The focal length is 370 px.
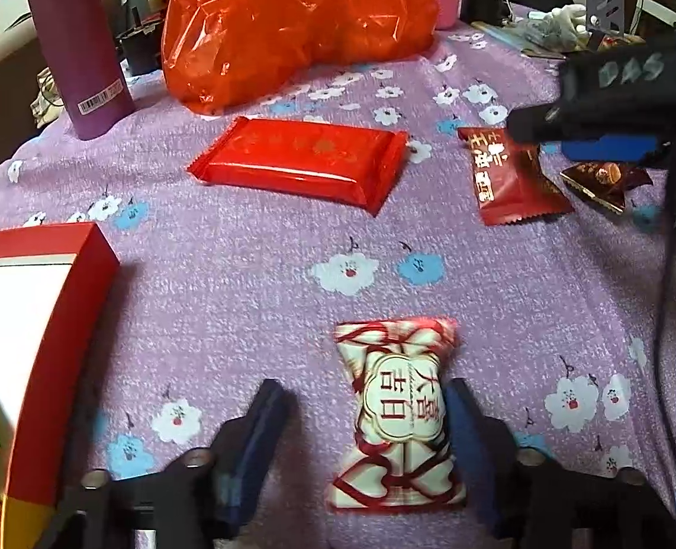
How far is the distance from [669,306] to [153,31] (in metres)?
0.516

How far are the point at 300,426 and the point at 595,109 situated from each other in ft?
0.463

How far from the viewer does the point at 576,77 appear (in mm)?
80

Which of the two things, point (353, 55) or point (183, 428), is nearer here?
point (183, 428)

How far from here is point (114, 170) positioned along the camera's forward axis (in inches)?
8.13

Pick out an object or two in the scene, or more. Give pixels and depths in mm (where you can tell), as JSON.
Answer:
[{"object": "purple flask", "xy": [73, 29]}, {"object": "purple flowered tablecloth", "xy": [263, 283], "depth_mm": 154}, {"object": "white-and-red candy", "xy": [396, 416], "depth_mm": 112}]

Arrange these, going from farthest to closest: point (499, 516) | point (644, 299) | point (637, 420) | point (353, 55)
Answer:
point (353, 55), point (644, 299), point (637, 420), point (499, 516)

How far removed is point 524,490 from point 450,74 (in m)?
0.288

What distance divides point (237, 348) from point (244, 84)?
0.670ft

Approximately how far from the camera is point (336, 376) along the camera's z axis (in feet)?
0.421

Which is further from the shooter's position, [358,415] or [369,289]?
[369,289]

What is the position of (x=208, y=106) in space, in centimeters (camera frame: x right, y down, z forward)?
(-10.0, -12.8, 24.5)

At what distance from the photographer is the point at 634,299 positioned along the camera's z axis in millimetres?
137

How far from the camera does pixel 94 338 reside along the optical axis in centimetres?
14.1

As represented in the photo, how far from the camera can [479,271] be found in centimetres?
15.2

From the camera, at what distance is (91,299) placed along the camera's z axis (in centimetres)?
13.9

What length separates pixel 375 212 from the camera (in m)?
0.175

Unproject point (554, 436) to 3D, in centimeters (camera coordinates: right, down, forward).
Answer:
(7.9, 5.9, 10.7)
